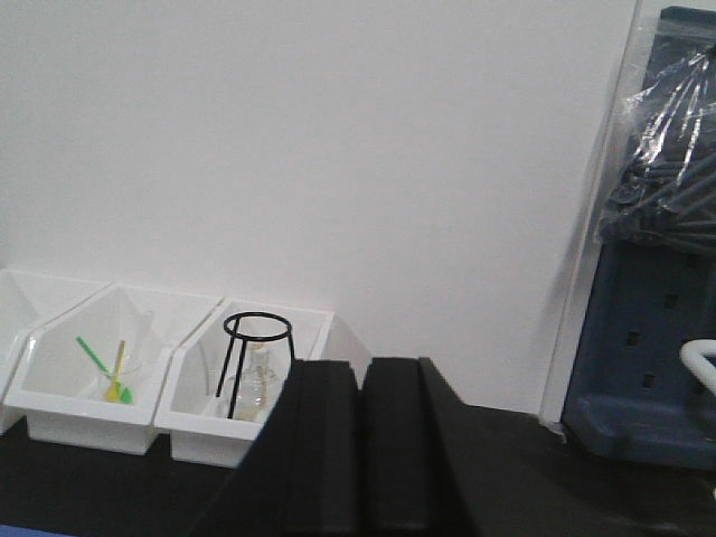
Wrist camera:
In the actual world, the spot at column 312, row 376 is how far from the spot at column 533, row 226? Around 68.2 cm
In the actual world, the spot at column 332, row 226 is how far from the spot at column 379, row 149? Around 12.2 cm
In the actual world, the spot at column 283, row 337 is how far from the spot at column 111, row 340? Around 27.3 cm
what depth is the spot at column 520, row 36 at Around 68.5 cm
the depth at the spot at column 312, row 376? Around 10.6 cm
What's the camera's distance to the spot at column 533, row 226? Around 74.0 cm
